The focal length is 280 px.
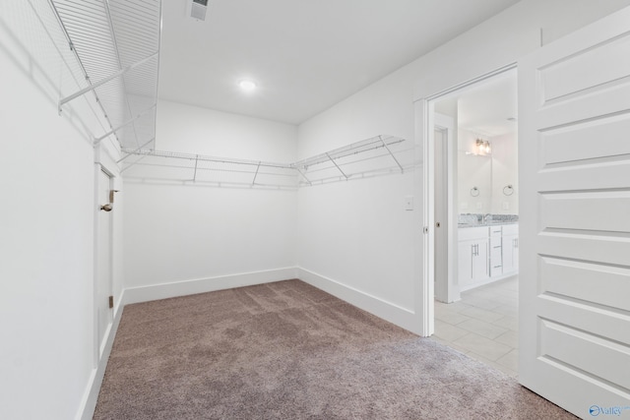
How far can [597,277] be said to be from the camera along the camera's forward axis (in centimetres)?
135

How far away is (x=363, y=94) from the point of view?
2986 millimetres

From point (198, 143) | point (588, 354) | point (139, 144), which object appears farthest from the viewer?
point (198, 143)

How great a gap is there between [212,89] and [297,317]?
2538 mm

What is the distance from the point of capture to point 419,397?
61.9 inches

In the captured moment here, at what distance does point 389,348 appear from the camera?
212 centimetres

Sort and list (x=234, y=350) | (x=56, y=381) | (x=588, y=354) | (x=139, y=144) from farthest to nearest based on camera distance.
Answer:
(x=139, y=144)
(x=234, y=350)
(x=588, y=354)
(x=56, y=381)

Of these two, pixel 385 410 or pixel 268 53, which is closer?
pixel 385 410

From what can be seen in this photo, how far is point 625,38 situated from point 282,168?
3.38 m

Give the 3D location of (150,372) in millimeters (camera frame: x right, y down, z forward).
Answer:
(-1071, 1055, 1805)

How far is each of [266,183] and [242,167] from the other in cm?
39

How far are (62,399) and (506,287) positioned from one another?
4565 millimetres

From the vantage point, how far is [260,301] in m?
3.16

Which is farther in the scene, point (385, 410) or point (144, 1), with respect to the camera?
point (385, 410)

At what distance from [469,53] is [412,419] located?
7.69 feet

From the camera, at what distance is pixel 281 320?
2.65 metres

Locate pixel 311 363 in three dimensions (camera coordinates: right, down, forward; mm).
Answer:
(-24, 1056, 1912)

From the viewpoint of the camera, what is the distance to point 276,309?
2922mm

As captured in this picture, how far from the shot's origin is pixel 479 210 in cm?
512

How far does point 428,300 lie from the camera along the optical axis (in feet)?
7.62

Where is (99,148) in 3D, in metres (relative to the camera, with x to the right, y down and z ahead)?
(-1.29, -0.37, 1.67)

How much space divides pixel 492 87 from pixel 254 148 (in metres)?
2.93
